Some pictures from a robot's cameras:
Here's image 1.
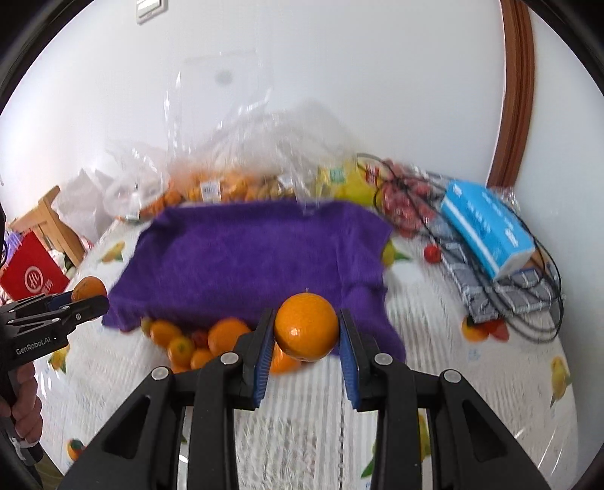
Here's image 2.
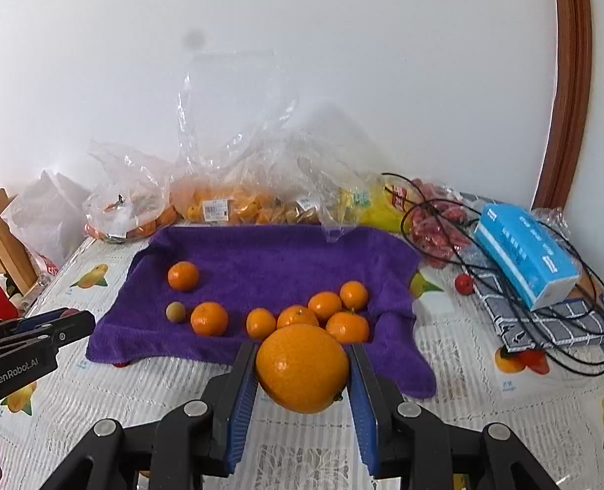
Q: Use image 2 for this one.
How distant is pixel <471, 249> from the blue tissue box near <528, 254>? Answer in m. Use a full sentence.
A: The actual distance between the blue tissue box near <528, 254> and pixel <471, 249> is close to 0.092 m.
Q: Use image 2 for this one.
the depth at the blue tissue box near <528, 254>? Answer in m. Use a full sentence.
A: The blue tissue box near <528, 254> has a depth from the camera of 0.305 m.
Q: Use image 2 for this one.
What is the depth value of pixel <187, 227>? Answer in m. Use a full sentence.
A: Pixel <187, 227> lies at roughly 0.453 m from the camera.
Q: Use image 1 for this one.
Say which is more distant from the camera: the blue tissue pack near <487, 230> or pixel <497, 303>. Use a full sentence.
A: From the camera's viewpoint, the farther of the blue tissue pack near <487, 230> and pixel <497, 303> is the blue tissue pack near <487, 230>.
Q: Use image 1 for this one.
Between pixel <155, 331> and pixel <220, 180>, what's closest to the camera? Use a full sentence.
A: Pixel <155, 331> and pixel <220, 180> differ in depth, and the closer of them is pixel <155, 331>.
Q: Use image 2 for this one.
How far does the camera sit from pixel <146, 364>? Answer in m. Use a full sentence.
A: Relative to the camera, pixel <146, 364> sits at a depth of 0.293 m.
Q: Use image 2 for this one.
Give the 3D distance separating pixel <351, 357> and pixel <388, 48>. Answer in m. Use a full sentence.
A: The estimated distance from pixel <388, 48> to pixel <351, 357> is 0.512 m.
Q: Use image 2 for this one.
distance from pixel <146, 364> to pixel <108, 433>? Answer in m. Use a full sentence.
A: Going straight from pixel <146, 364> to pixel <108, 433> covers 0.280 m.
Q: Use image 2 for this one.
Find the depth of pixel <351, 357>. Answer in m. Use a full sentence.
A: The depth of pixel <351, 357> is 0.103 m.
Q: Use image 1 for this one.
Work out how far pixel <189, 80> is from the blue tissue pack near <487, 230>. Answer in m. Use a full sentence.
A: The distance separating pixel <189, 80> and the blue tissue pack near <487, 230> is roughly 0.610 m.
